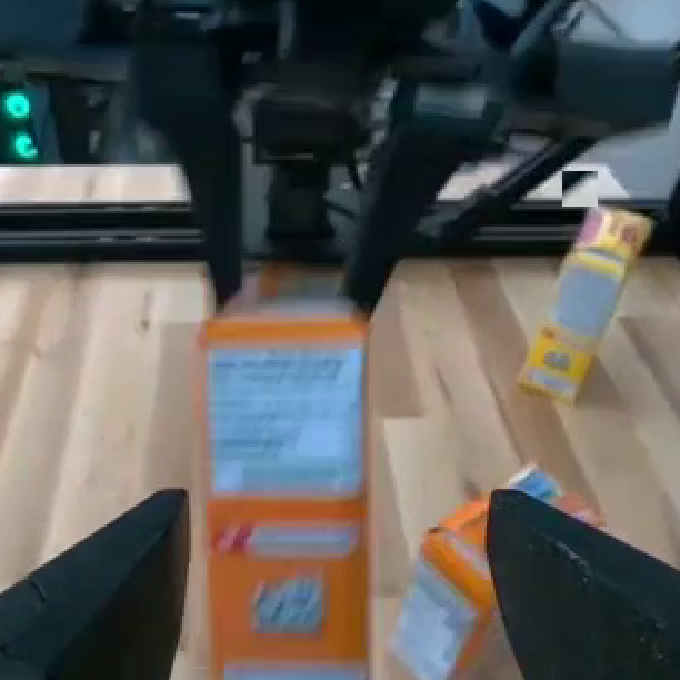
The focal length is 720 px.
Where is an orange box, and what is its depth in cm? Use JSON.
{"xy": [285, 347], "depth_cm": 16.5}
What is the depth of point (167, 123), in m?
0.184
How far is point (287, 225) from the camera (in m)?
0.646
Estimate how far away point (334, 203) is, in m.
0.640
